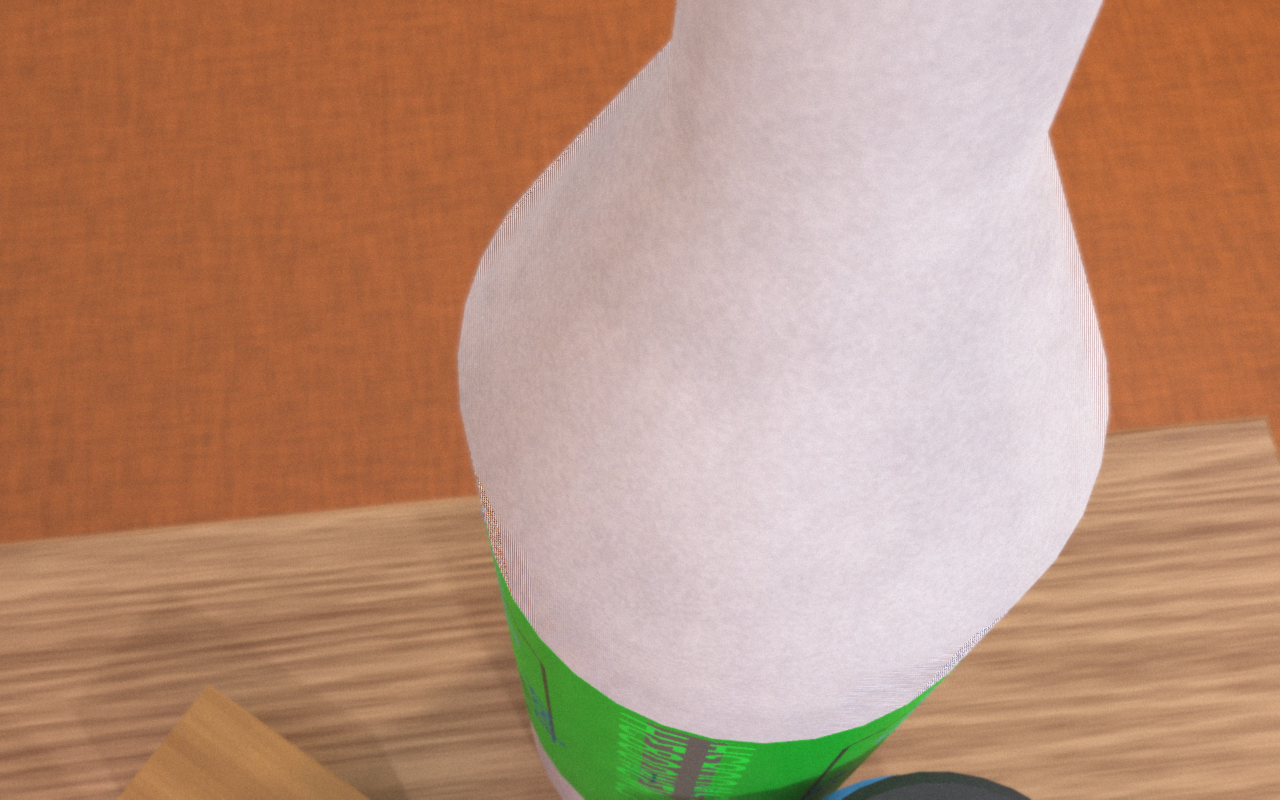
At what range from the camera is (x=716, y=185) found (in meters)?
0.12

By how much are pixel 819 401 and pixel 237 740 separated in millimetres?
222

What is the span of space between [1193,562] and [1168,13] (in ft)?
4.30

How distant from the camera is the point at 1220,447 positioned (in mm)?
370

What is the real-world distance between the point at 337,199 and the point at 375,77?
0.14m

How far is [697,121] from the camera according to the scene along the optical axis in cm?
11.4

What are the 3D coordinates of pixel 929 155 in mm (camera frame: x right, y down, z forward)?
(21, -17, 104)

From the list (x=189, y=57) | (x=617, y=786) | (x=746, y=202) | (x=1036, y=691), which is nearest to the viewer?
(x=746, y=202)

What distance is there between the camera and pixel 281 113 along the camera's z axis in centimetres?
144.4

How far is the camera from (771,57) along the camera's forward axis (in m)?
0.10

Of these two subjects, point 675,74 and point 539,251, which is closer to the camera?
point 675,74

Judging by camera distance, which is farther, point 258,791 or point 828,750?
point 258,791

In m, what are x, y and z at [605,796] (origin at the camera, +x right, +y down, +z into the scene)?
(-0.006, 0.073, 0.270)

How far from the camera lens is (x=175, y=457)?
1.30 metres

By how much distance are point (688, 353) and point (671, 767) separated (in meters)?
0.10

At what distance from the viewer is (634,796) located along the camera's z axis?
0.25 meters

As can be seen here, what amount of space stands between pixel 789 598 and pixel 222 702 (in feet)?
0.67

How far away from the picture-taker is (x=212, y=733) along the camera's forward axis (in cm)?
31.2

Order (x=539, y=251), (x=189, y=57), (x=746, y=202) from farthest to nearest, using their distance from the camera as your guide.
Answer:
(x=189, y=57) → (x=539, y=251) → (x=746, y=202)

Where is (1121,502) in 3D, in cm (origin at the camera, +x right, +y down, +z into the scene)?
(12.0, 2.5, 36.3)

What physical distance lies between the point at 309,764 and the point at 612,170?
213 millimetres

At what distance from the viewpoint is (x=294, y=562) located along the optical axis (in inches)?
13.86

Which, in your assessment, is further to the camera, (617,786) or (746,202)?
(617,786)
